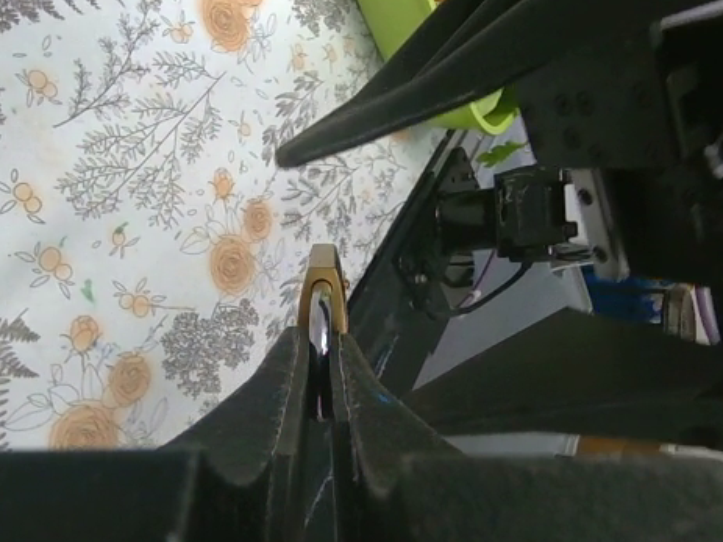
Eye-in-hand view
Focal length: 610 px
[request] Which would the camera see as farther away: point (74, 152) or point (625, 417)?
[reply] point (74, 152)
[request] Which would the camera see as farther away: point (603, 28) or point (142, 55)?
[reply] point (142, 55)
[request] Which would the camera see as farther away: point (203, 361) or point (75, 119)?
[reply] point (203, 361)
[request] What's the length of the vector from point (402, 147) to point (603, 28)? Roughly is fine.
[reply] 492 millimetres
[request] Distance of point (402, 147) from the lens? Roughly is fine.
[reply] 604 millimetres
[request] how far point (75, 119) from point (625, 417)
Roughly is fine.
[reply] 304 millimetres
